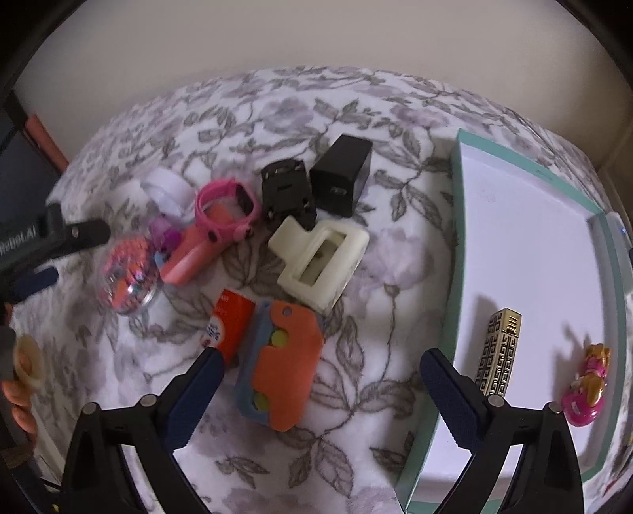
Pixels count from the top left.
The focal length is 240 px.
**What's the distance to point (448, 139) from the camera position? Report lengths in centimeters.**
20.2 cm

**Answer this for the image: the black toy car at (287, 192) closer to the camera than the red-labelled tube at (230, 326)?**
no

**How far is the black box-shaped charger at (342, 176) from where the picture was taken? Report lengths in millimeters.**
139 mm

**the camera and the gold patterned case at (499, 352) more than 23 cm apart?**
no

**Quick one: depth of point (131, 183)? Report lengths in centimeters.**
22.1 cm

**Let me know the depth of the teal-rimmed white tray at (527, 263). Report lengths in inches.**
5.7 in

